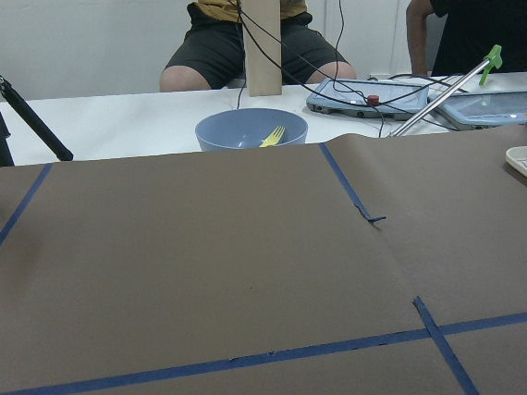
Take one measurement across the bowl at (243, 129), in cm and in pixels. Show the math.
True span ≈ 19.6 cm
Edge pixels: (195, 132), (306, 123)
Apparent span = √((306 − 195)² + (132 − 123)²) = 111 px
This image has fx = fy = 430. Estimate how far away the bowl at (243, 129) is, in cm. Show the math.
Distance = focal length × true span ÷ apparent span = 430 × 19.6 ÷ 111 = 75.9 cm
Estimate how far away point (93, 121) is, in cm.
104.2
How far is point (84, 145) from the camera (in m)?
0.918
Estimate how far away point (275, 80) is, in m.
1.187
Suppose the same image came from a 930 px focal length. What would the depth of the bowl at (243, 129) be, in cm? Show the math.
Distance = focal length × true span ÷ apparent span = 930 × 19.6 ÷ 111 = 164.2 cm
